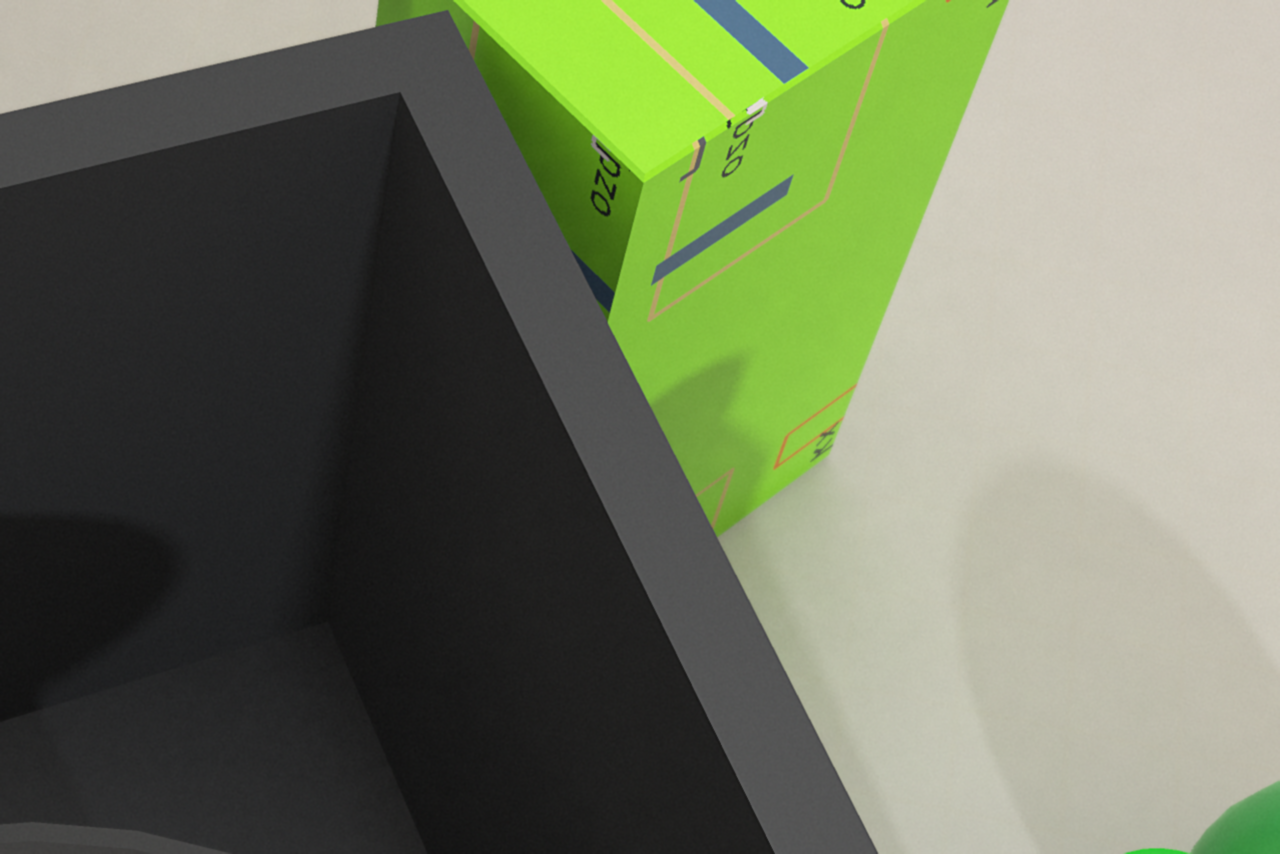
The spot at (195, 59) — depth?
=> around 651 millimetres
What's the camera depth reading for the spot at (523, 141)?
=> around 458 millimetres
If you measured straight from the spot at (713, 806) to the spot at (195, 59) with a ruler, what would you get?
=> around 312 millimetres
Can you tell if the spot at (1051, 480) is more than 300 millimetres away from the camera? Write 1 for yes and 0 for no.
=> 1
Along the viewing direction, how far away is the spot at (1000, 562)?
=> around 611 millimetres
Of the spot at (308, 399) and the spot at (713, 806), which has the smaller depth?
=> the spot at (713, 806)
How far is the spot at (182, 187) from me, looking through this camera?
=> around 433 millimetres
